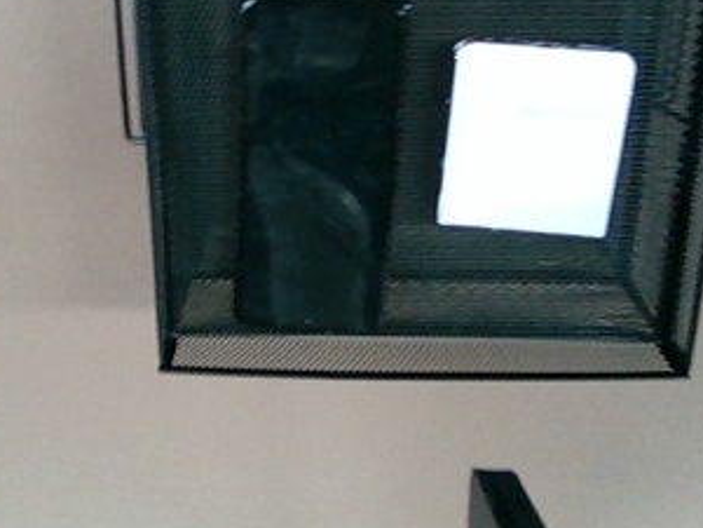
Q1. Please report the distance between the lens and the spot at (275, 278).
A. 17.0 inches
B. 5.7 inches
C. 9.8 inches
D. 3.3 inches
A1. A

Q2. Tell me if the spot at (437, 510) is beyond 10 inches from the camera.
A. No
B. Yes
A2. B

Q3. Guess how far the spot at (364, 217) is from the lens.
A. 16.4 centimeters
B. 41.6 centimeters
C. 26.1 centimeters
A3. B

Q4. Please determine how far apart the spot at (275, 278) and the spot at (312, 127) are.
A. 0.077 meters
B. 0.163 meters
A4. A

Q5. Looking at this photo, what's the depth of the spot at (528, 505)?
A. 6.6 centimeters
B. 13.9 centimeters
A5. B

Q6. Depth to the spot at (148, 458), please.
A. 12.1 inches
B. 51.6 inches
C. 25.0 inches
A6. C

